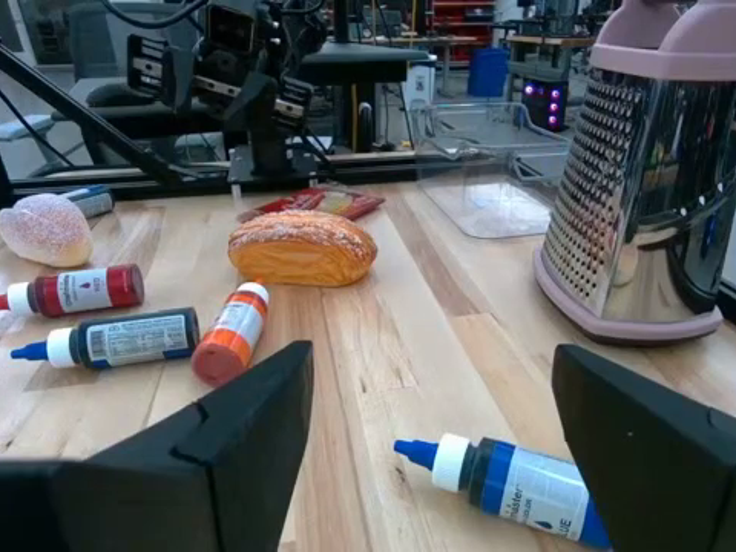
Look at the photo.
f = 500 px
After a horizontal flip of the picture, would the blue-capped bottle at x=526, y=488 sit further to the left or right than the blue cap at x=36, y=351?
left
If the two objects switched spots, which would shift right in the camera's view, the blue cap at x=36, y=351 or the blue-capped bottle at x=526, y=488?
the blue cap
